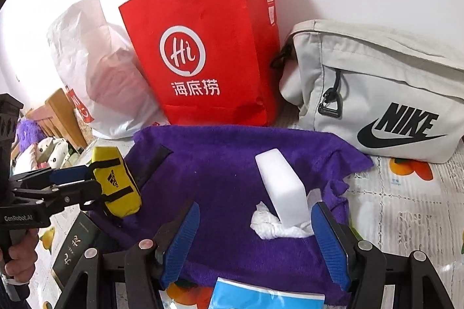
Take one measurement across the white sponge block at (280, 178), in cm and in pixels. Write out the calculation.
Physical span ≈ 9.0 cm
Edge pixels: (269, 150), (300, 224)
Apparent span = √((300 − 269)² + (224 − 150)²) = 80 px
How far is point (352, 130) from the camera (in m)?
0.25
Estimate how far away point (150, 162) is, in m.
0.32
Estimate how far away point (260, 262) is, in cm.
19.6
